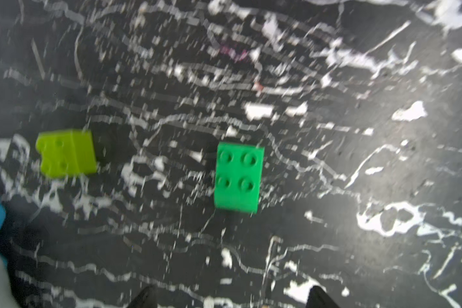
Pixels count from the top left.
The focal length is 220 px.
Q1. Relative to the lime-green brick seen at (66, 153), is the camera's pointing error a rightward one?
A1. Yes.

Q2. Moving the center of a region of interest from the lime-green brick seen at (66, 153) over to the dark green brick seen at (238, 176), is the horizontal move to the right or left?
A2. Right.

